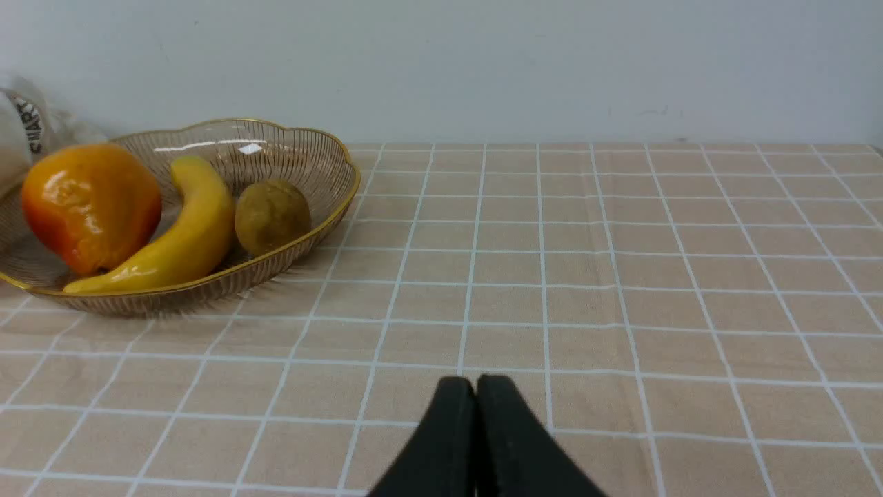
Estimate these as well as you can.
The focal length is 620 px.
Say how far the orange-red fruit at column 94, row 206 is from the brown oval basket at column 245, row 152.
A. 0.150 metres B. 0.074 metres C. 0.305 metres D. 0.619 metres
A
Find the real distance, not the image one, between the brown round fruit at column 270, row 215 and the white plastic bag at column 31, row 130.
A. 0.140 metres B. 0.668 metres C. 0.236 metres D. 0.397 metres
C
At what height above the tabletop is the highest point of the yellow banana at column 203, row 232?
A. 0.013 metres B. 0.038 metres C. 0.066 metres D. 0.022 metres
B
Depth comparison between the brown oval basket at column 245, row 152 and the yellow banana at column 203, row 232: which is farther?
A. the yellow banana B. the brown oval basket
B
